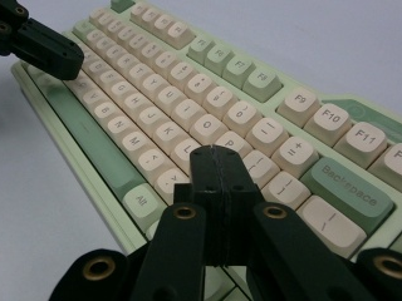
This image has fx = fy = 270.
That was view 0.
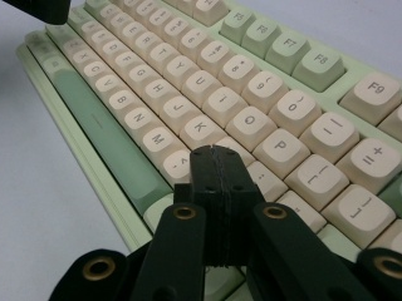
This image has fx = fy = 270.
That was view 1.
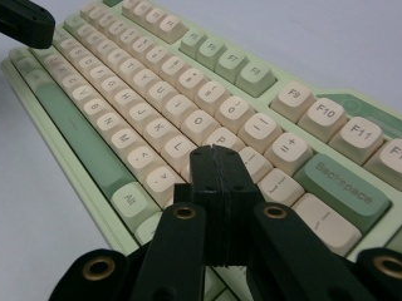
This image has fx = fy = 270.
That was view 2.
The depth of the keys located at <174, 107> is 6.5 inches.
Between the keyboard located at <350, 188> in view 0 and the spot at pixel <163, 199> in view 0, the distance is 3.5 inches.
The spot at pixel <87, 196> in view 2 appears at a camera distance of 5.8 inches.
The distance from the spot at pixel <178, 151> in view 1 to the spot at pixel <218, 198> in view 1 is 2.2 inches.
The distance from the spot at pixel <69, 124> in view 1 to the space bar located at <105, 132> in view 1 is 1.2 inches.
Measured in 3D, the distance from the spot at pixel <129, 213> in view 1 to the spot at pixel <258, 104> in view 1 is 3.1 inches.
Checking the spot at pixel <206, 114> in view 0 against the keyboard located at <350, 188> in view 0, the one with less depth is the keyboard located at <350, 188> in view 0.
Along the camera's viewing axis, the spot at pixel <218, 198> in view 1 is 3.0 inches out.
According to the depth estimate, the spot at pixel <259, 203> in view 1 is 2.9 inches from the camera.
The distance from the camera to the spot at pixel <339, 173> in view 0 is 5.1 inches.
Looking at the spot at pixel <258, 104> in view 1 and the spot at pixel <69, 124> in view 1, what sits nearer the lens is the spot at pixel <258, 104> in view 1.
